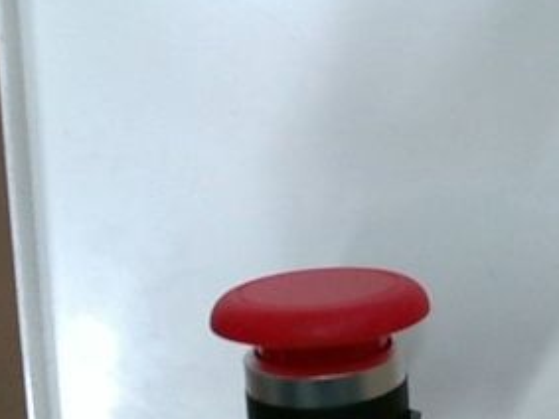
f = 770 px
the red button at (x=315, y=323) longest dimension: 1.5 inches
